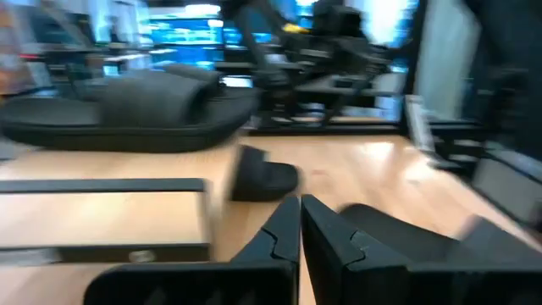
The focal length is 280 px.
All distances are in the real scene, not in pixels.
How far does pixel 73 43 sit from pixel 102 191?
450.0 cm

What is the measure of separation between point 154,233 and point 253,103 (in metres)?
0.188

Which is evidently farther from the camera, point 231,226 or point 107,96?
point 231,226

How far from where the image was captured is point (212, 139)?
0.817 feet

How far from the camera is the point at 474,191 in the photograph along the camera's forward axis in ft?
1.523

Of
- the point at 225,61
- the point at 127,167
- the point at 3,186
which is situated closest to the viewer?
the point at 3,186

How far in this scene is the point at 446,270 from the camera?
3.5 centimetres

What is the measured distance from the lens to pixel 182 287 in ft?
0.116

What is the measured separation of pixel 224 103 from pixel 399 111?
1.859 feet

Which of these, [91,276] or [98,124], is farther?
[91,276]

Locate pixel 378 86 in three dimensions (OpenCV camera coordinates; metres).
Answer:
(0.358, -0.233, 0.927)

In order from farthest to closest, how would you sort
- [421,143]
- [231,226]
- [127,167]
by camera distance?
1. [421,143]
2. [231,226]
3. [127,167]

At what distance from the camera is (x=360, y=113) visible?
2.934 feet

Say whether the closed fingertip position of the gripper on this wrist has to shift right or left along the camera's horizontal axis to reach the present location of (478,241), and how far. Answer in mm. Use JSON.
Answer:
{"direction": "right", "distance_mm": 174}

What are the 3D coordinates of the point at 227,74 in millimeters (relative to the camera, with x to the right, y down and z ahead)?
(-196, -347, 1171)

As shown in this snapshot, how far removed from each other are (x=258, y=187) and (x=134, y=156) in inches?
8.65

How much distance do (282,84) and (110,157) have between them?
0.528 metres

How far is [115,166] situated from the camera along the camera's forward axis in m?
0.222

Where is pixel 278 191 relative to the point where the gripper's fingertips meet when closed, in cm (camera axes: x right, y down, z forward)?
(-0.2, 3.9, 32.7)

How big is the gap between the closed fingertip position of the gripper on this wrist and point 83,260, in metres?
0.118

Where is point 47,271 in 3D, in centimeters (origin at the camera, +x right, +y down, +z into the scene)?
(-26.1, 13.4, 31.3)

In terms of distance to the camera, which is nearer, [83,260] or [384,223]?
[83,260]

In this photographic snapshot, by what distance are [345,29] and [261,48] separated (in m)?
0.235

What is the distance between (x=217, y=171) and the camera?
0.214 meters

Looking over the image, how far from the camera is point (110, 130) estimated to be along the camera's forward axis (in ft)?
0.777

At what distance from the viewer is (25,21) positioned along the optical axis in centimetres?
330.6

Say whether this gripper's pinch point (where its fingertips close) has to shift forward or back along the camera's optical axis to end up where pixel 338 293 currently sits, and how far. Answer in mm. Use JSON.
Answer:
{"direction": "back", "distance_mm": 46}
